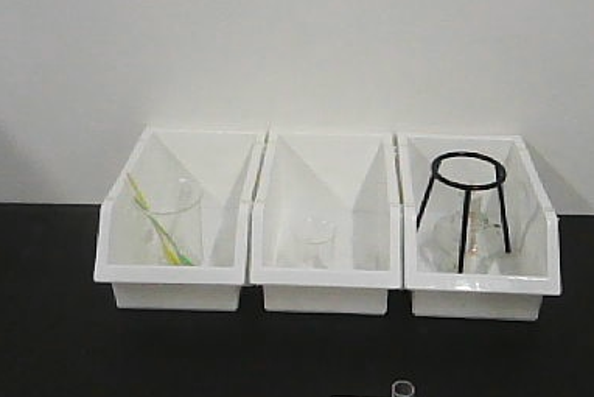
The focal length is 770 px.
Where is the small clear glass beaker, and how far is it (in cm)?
(314, 237), 92.8 cm
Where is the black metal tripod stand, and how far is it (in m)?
(487, 182), 0.952 m
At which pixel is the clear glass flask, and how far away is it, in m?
(484, 252), 0.888 m
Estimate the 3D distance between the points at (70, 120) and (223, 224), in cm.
23.4
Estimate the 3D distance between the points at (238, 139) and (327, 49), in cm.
16.0
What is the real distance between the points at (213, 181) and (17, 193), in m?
0.269
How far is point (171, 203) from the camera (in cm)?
98.3
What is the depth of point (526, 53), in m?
0.903
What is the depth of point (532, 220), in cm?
83.5
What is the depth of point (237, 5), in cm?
89.7
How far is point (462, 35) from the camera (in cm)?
89.7
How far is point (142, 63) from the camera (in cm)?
92.8
